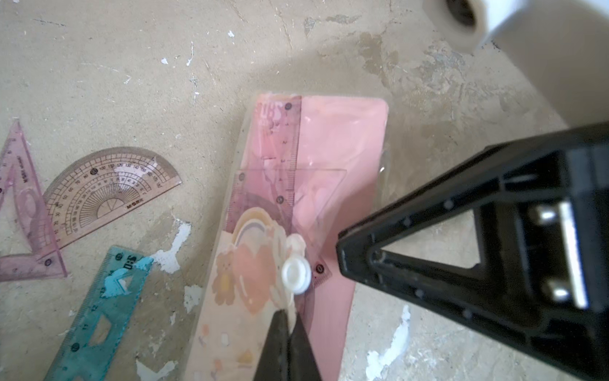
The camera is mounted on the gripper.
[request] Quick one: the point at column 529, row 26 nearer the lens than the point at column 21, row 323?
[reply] Yes
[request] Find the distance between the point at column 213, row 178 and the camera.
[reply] 18.6 cm
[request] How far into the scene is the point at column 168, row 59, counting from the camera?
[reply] 22.3 cm
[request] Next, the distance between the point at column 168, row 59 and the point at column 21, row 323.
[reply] 21.3 cm
